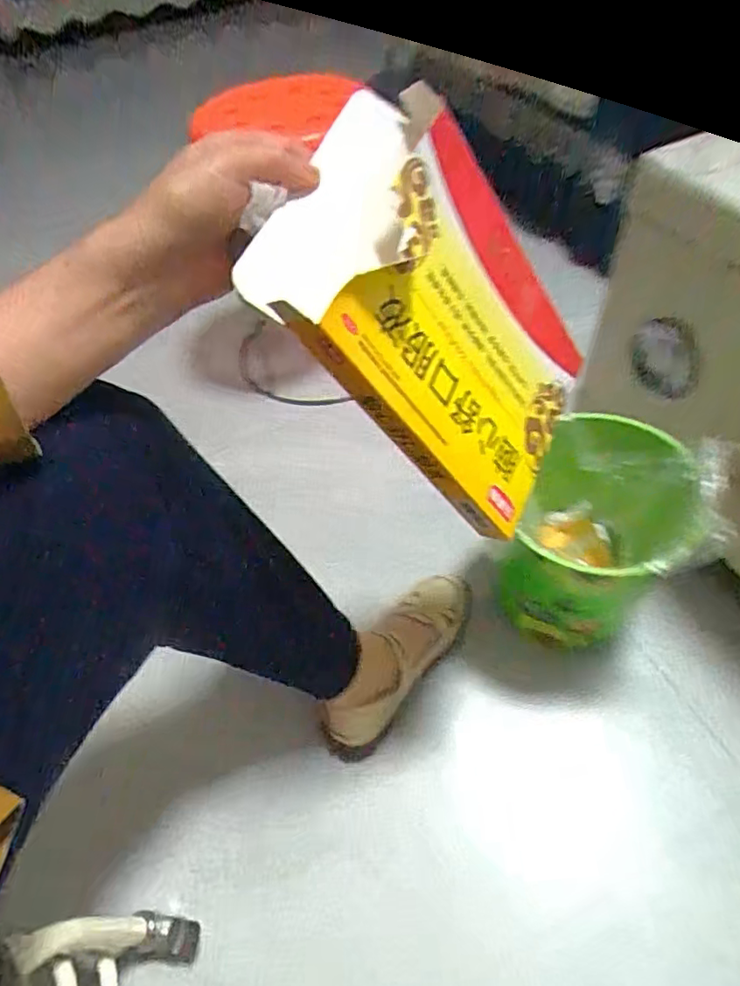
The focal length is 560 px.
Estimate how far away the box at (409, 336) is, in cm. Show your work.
Edges: (363, 89), (508, 537)
True span ≈ 32.3 cm
Span in pixels = √((508 − 363)² + (537 − 89)²) = 471 px
Depth = focal length × true span ÷ span in pixels = 560 × 32.3 ÷ 471 = 38.4 cm
